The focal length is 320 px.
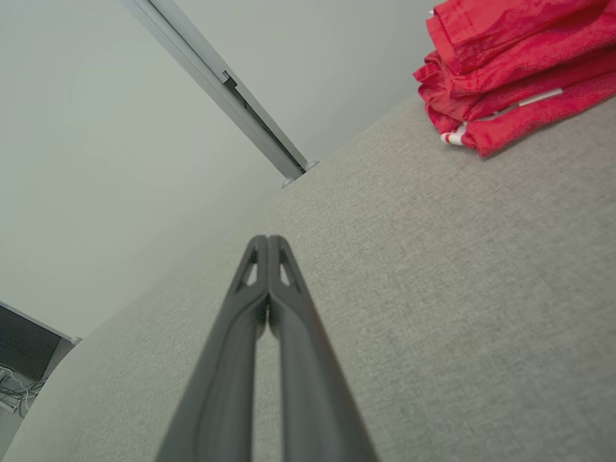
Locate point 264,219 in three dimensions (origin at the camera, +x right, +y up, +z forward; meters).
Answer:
(-0.055, 0.016, 0.394)

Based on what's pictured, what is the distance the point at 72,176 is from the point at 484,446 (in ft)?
2.797

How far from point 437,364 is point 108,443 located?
30.8 centimetres

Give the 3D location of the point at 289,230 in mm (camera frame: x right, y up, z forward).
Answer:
(-20, 1, 328)

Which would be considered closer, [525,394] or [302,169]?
[525,394]

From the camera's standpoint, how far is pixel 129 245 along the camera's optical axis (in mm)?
811

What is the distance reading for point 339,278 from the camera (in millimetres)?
239

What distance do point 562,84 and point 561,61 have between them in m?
0.019

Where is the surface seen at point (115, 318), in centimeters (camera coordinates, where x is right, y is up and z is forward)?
(-33.8, -15.4, 51.9)

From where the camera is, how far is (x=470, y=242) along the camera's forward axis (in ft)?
0.649

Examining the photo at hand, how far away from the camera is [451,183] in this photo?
0.779 feet

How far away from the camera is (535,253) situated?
17.3 cm

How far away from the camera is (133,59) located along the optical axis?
0.552 m

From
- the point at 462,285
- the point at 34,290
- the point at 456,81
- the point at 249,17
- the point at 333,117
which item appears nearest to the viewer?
the point at 462,285

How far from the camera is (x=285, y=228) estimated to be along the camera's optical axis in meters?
0.336

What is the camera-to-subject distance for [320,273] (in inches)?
10.01

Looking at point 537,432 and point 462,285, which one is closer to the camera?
point 537,432

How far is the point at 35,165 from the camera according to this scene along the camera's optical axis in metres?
0.650

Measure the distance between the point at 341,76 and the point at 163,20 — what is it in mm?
340

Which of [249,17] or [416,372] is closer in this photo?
[416,372]

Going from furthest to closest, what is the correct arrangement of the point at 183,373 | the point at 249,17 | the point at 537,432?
1. the point at 249,17
2. the point at 183,373
3. the point at 537,432

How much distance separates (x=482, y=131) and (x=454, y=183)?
0.130 ft

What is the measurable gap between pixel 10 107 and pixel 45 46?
16.5cm
